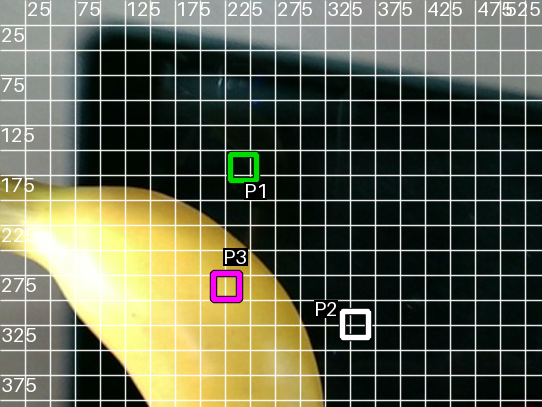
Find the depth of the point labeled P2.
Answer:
318 millimetres
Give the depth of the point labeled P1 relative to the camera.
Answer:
294 millimetres
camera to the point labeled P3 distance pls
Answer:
119 millimetres
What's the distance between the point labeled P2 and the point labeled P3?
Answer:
214 millimetres
